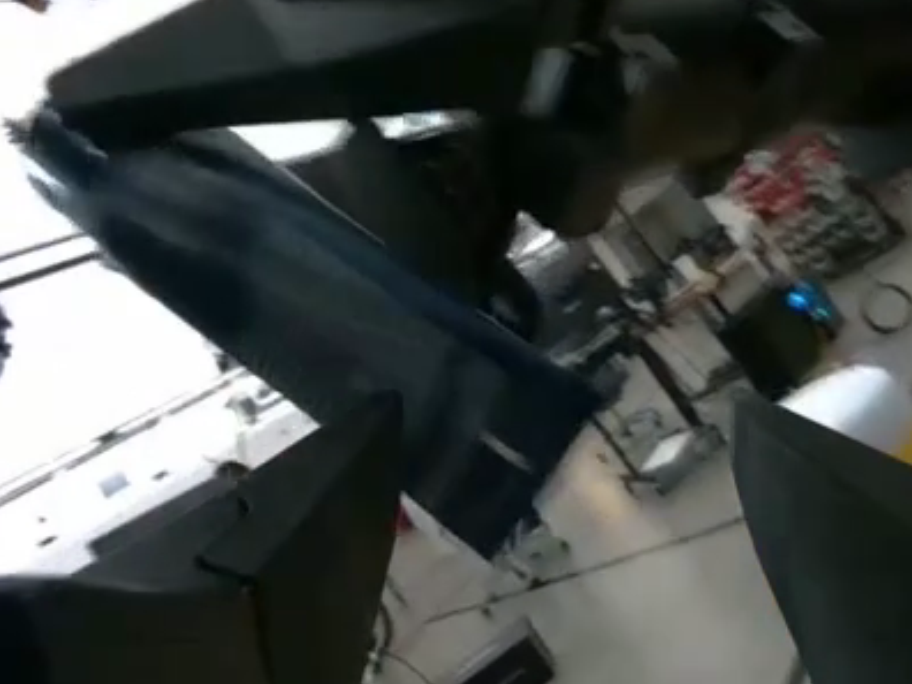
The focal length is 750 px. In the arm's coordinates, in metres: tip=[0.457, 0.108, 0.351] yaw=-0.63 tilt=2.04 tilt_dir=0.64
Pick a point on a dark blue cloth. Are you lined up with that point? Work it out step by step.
Dark blue cloth: pixel (309, 314)
Spot straight below the gripper: (570, 424)
Error right in the image ≈ -0.026 m
Error up in the image ≈ 0.005 m
Image right, in the arm's axes = (cos(yaw), sin(yaw)) = (cos(-0.63), sin(-0.63)) = (0.808, -0.589)
Image up, in the arm's axes = (-sin(yaw), cos(yaw)) = (0.589, 0.808)
Move = error right × image right + error up × image up = -0.026 × (0.808, -0.589) + 0.005 × (0.589, 0.808) = (-0.018, 0.019) m
New position = tip + move = (0.457, 0.108) + (-0.018, 0.019) = (0.439, 0.127) m
Length of the move = √((-0.018)² + 0.019²) = 0.026 m
Lined up (within 0.02 m)? 0.026 ≥ 0.02, so no
